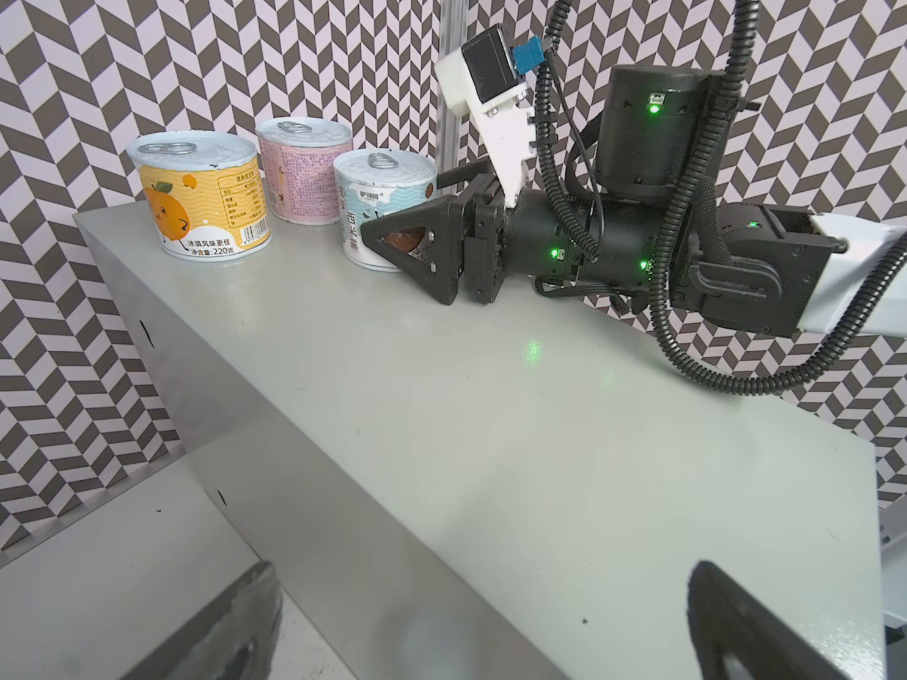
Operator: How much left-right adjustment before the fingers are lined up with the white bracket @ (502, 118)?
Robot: 22 millimeters right.
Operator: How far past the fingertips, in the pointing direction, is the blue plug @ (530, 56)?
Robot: Approx. 221 millimeters.
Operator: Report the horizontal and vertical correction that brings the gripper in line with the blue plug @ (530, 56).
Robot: 37 millimeters right, 123 millimeters up.
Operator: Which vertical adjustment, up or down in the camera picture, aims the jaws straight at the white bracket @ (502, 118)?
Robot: Up.
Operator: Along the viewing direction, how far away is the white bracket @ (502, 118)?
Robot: Approx. 257 millimeters.
